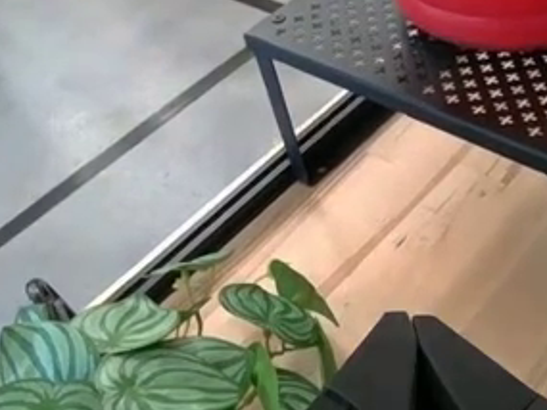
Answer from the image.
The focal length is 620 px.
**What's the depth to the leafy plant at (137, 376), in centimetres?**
25.6 centimetres

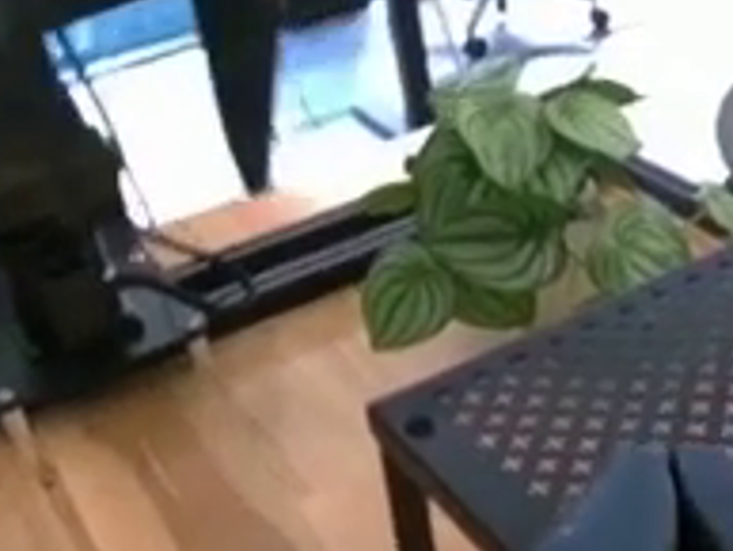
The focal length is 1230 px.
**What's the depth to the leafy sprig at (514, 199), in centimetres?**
64.0 centimetres

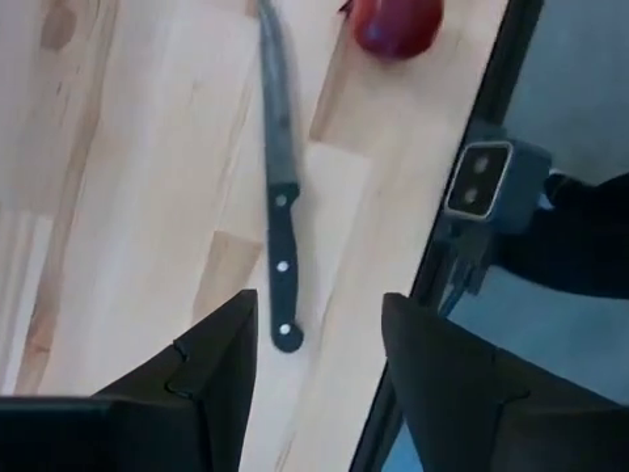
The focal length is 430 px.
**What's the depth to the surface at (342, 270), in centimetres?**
27.8 centimetres

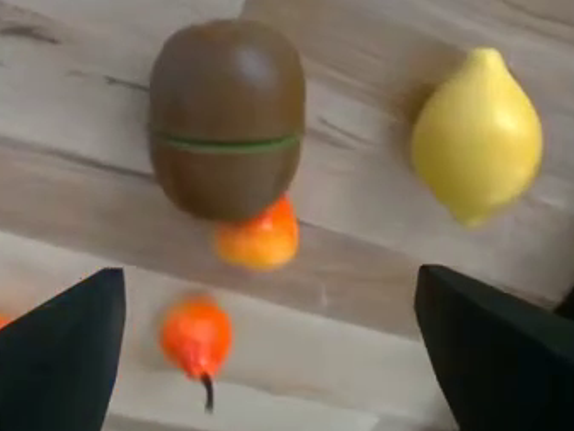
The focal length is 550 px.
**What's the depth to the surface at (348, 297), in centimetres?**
26.5 centimetres

